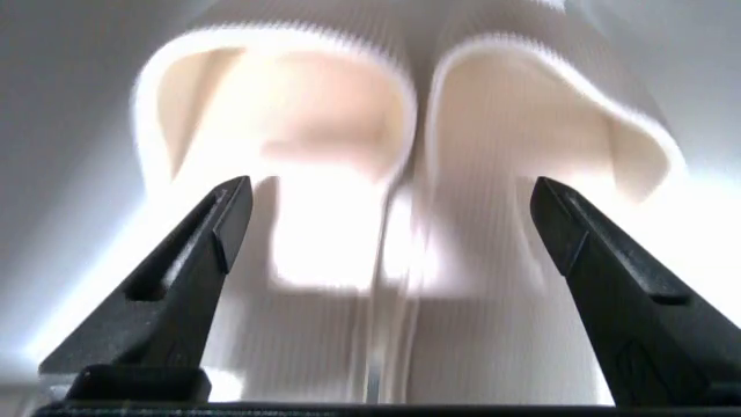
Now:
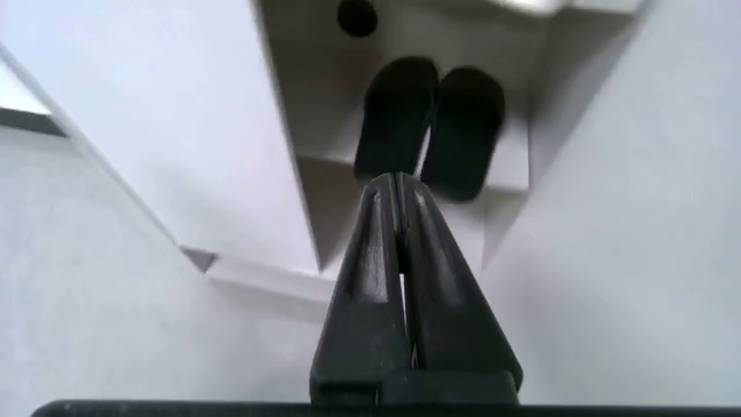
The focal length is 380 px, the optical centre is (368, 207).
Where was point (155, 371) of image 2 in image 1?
out of view
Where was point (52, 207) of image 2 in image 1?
out of view
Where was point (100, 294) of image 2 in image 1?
out of view
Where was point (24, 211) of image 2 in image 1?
out of view
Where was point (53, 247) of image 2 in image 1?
out of view
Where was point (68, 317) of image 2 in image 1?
out of view
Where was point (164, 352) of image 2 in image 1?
out of view
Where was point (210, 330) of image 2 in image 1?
out of view
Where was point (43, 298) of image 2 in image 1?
out of view
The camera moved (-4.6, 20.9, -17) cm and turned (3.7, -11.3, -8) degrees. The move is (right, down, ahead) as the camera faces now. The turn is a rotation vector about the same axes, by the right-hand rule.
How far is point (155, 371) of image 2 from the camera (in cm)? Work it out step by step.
In image 1: out of view, so can't triangulate
Depth by eye ≈ 69.0 cm
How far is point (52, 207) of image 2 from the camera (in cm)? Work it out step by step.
In image 1: out of view, so can't triangulate
Depth by eye ≈ 88.3 cm
